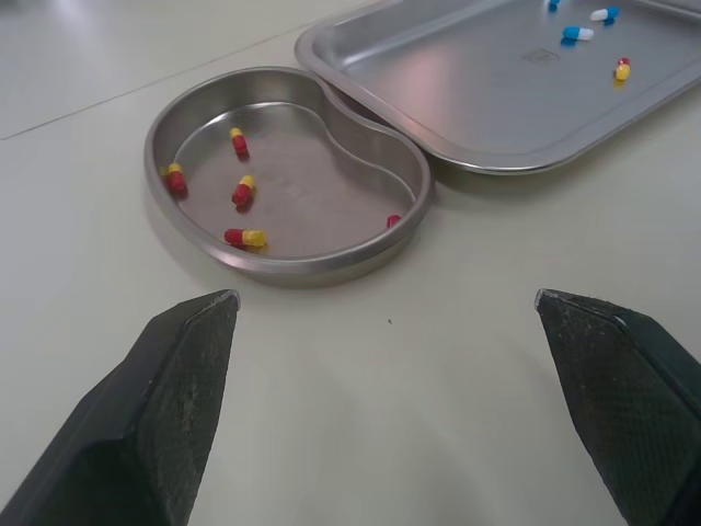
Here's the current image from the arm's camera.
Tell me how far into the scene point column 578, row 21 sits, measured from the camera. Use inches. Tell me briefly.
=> The camera is 13.4 inches from point column 578, row 21.
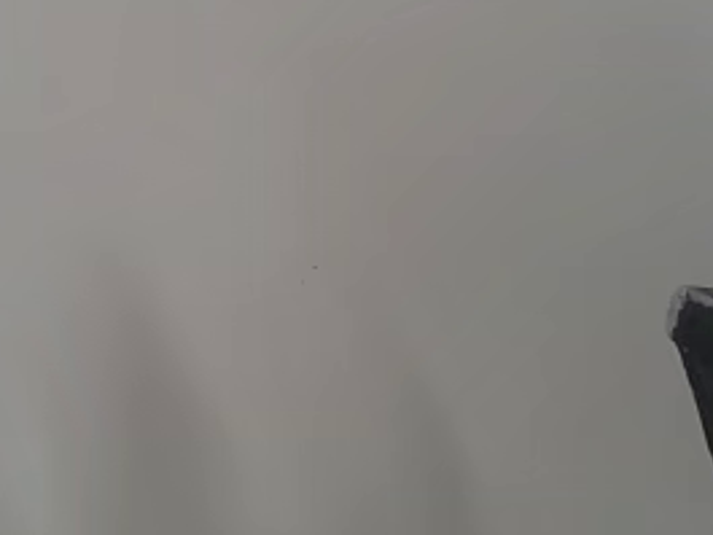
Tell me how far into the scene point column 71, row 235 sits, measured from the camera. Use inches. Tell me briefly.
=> The camera is 6.0 inches from point column 71, row 235.
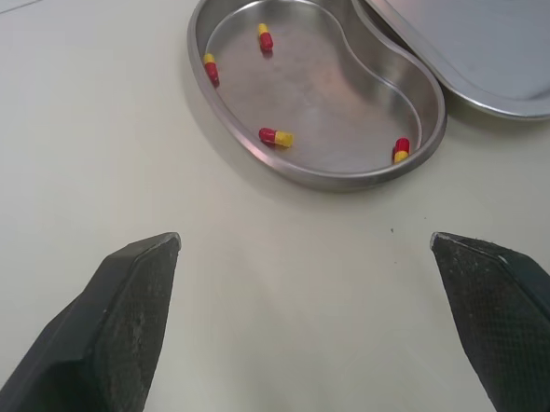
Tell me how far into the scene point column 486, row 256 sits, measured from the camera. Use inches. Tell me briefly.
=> The camera is 3.1 inches from point column 486, row 256.
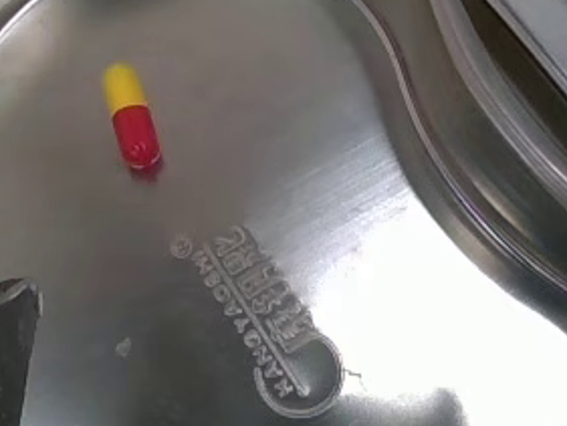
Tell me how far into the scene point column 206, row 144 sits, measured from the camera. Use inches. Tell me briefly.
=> The camera is 6.1 inches from point column 206, row 144.
